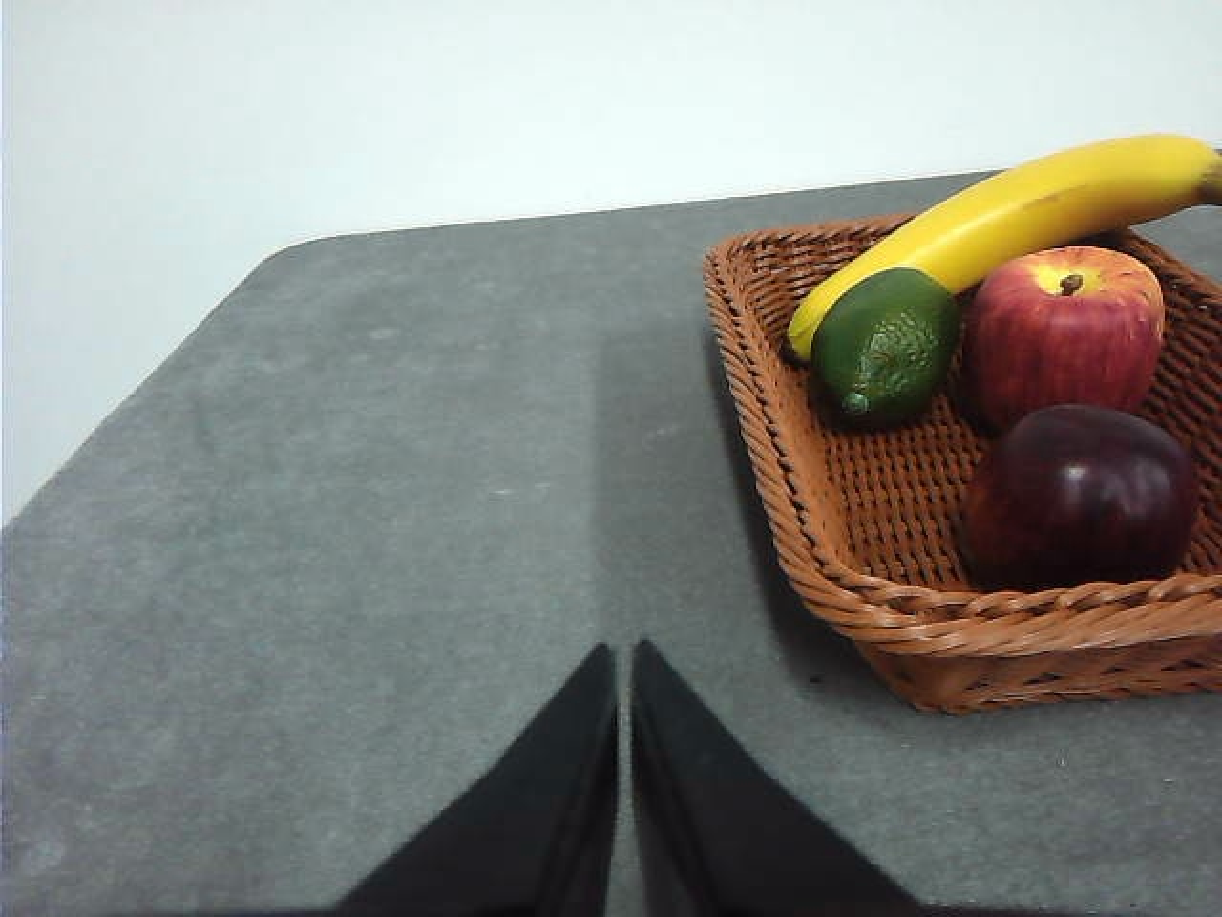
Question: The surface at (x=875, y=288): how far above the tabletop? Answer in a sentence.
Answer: Measured up from the tabletop, the surface at (x=875, y=288) is at 2.6 in.

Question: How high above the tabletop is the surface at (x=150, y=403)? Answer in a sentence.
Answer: Relative to the tabletop, the height of the surface at (x=150, y=403) is 0.0 in.

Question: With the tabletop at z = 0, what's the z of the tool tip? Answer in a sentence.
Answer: The tool tip's height over the tabletop is 4.6 in.

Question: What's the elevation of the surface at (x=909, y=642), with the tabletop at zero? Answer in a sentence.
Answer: Relative to the tabletop, the height of the surface at (x=909, y=642) is 2.2 in.

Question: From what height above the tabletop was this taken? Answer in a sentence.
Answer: The camera is 8.2 in above the tabletop.

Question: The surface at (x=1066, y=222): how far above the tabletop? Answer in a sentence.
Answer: Relative to the tabletop, the height of the surface at (x=1066, y=222) is 2.9 in.

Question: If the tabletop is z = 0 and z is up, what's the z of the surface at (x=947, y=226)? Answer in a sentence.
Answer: The surface at (x=947, y=226) is 2.8 in above the tabletop.

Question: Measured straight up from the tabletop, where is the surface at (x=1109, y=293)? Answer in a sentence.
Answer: Relative to the tabletop, the height of the surface at (x=1109, y=293) is 3.0 in.

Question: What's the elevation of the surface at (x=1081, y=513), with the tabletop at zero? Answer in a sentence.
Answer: Measured up from the tabletop, the surface at (x=1081, y=513) is at 2.2 in.

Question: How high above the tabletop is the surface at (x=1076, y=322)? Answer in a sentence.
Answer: Relative to the tabletop, the height of the surface at (x=1076, y=322) is 2.8 in.

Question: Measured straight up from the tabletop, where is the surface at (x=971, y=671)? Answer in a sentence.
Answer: The surface at (x=971, y=671) is 1.2 in above the tabletop.

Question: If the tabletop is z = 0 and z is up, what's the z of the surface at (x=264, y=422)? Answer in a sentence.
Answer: Relative to the tabletop, the height of the surface at (x=264, y=422) is 0.0 in.

